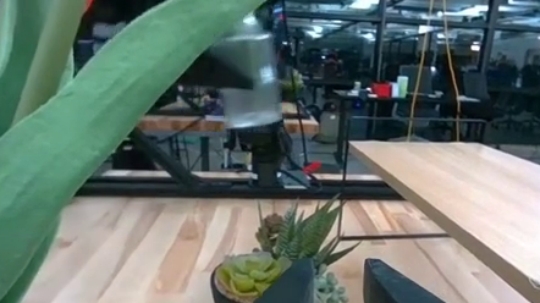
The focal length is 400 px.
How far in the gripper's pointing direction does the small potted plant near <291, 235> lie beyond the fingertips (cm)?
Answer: Around 23.8 cm.
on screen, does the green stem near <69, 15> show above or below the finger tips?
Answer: Above.
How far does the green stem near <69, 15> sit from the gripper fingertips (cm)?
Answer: Around 8.5 cm.
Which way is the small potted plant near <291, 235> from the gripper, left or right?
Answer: Left.
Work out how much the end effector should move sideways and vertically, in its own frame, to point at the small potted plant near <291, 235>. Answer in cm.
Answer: 2.8 cm to the left and 9.1 cm down.
